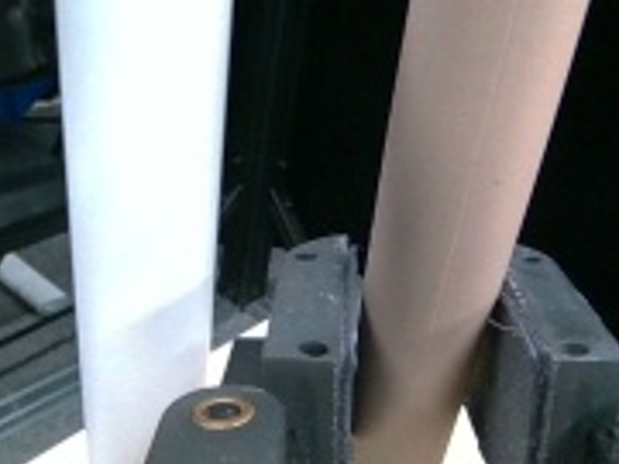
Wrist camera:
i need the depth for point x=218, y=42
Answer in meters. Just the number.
0.094

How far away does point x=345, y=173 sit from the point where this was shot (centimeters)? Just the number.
148.6

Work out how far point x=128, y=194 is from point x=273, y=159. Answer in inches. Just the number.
56.2

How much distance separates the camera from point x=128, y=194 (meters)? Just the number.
0.096

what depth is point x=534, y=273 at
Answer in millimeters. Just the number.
100

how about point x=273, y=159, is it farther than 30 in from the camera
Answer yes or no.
yes

